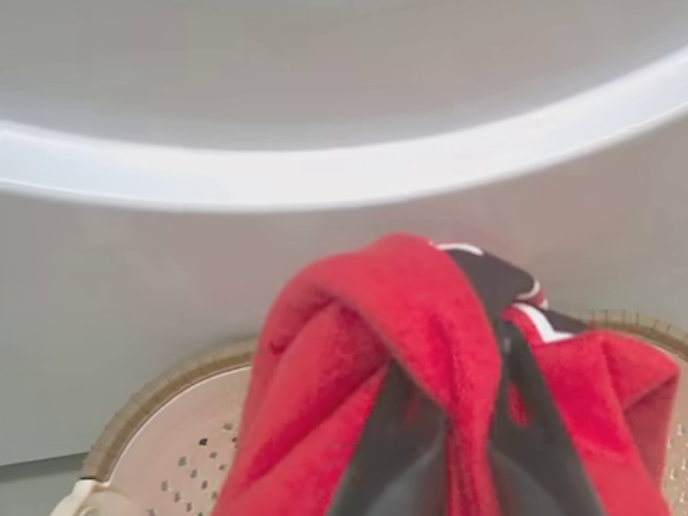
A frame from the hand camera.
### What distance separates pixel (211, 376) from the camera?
The depth is 10.7 inches.

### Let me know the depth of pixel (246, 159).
Somewhere near 8.4 inches.

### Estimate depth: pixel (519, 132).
I'd estimate 8.3 inches.

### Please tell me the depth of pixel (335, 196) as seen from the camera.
Maybe 8.5 inches.

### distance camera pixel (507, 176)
8.4 inches or so.

